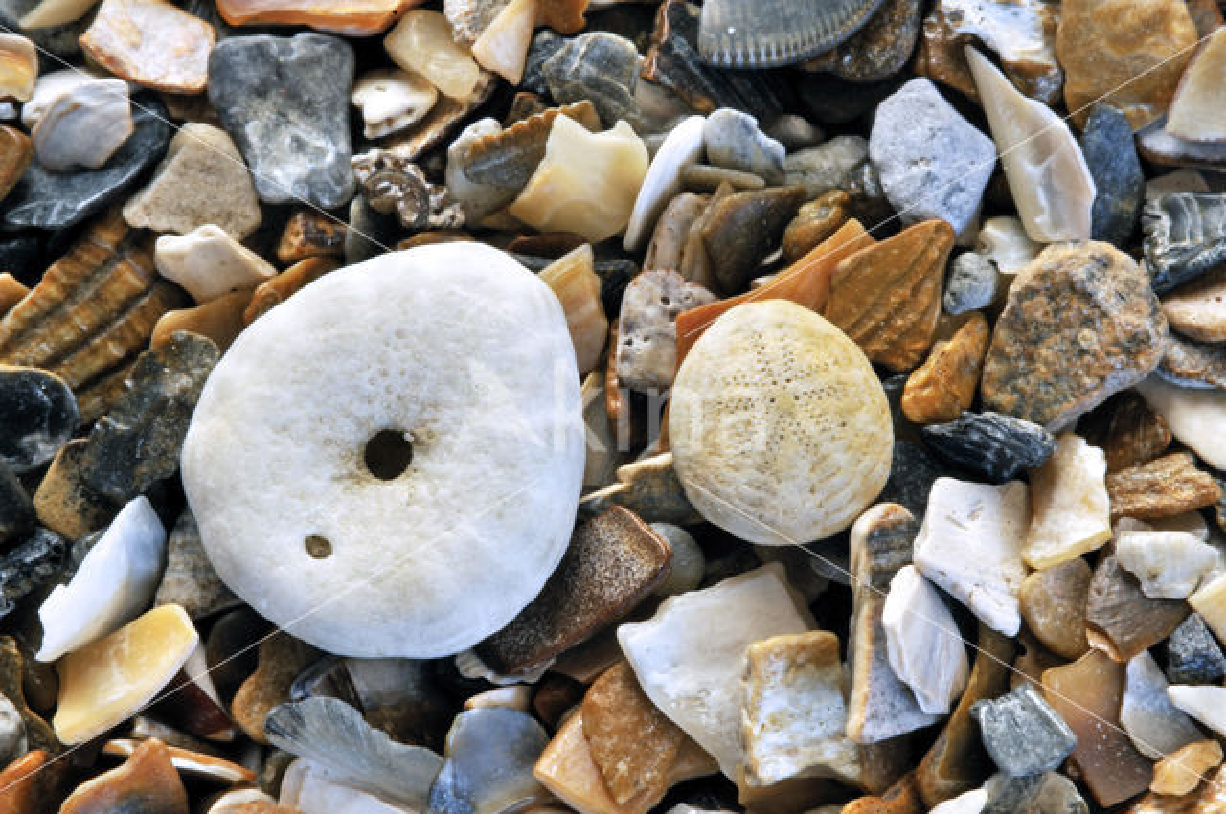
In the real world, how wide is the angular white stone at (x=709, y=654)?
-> 12 mm.
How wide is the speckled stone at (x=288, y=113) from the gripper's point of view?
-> 10 mm.
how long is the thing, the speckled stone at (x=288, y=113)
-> 14 mm.
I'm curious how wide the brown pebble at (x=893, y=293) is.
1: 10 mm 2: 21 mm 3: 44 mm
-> 1
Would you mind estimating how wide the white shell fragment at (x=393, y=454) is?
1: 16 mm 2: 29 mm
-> 2
